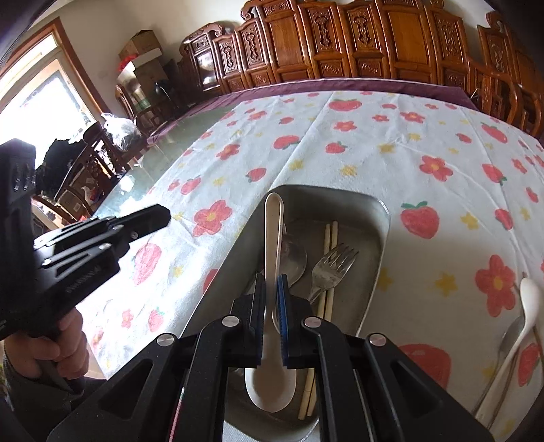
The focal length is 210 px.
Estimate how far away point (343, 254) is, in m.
0.19
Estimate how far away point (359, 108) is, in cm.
37.4
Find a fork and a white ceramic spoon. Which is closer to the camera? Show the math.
Fork: pixel (332, 267), depth ≈ 17.9 cm
White ceramic spoon: pixel (274, 224), depth ≈ 14.5 cm
Depths: 14.5 < 17.9
Closer to the camera: white ceramic spoon
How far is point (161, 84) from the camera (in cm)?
123.5
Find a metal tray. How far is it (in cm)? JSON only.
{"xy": [371, 258], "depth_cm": 18.8}
